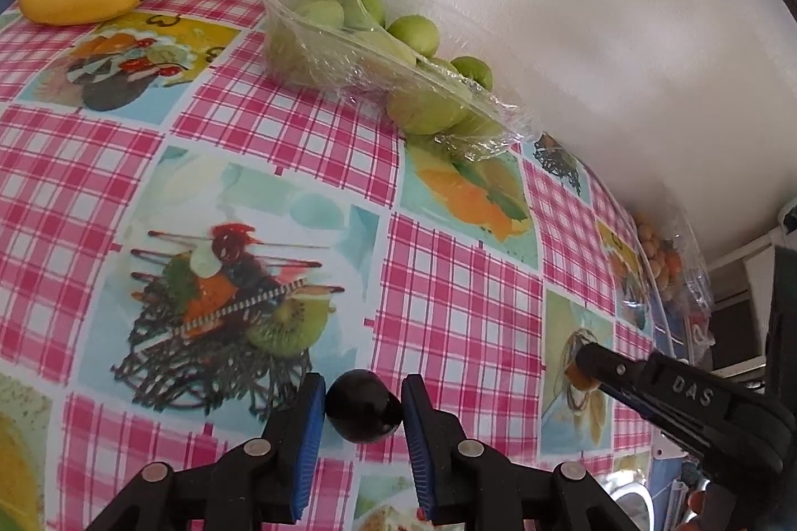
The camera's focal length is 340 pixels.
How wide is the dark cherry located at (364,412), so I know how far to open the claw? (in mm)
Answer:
About 27 millimeters.
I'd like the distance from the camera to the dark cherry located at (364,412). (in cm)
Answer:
Looks like 11.0 centimeters.
